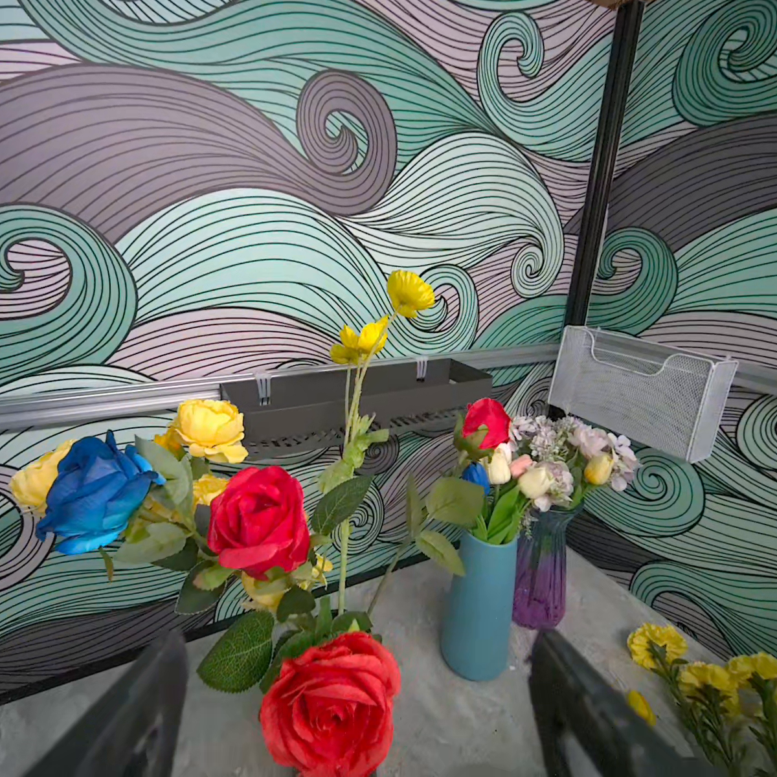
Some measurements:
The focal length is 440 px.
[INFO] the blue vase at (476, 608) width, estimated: 9.2 centimetres.
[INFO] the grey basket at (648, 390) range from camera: 72.2 centimetres.
